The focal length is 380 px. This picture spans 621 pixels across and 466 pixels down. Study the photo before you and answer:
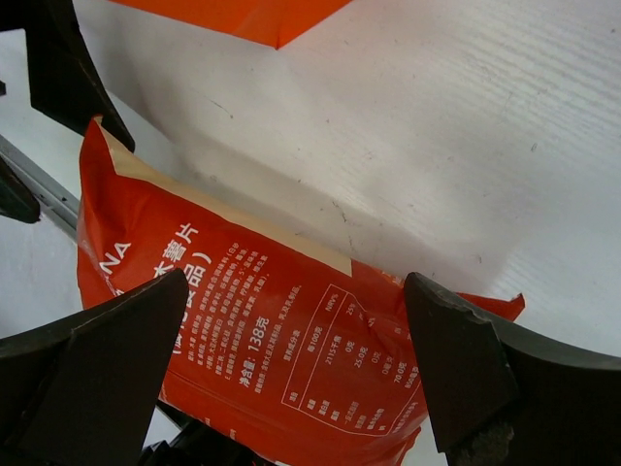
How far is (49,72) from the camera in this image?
24.3 cm

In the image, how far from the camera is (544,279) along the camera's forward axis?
0.678 ft

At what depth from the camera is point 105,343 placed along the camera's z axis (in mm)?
91

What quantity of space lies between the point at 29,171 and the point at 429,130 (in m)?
0.395

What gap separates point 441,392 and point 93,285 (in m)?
0.211

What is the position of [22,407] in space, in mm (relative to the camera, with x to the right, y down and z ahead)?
(-50, 29, 66)

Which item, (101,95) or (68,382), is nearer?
(68,382)

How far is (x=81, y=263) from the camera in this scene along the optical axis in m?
0.238

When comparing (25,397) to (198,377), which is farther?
(198,377)

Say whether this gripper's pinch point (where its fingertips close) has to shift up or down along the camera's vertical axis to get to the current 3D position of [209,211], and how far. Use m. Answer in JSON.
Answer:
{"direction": "up", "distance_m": 0.032}

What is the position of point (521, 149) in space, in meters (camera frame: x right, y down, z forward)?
(0.109, -0.046, 0.195)

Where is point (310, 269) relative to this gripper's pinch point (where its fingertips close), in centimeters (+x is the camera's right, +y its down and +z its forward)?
(0.6, -0.1, 4.0)

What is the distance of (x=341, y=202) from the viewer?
247 millimetres

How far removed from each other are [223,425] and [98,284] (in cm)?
11.3

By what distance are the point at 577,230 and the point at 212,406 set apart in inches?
8.70

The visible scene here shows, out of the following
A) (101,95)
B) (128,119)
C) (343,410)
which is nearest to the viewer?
(343,410)

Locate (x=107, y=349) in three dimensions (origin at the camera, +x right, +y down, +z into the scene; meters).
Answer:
(-0.050, 0.027, 0.092)

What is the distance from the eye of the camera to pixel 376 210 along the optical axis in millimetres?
238

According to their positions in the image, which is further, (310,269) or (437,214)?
(437,214)

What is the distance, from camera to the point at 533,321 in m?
0.215

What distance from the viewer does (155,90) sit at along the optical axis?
288 mm

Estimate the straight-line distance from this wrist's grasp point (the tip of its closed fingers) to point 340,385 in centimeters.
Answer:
6.4

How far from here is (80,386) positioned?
8.1 centimetres

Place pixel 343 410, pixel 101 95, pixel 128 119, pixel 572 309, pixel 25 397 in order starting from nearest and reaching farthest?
pixel 25 397
pixel 343 410
pixel 572 309
pixel 101 95
pixel 128 119

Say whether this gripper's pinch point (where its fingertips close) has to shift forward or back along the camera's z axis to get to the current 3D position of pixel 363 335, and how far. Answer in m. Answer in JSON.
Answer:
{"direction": "forward", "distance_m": 0.025}

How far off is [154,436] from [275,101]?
39.2 centimetres

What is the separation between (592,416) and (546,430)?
1.1cm
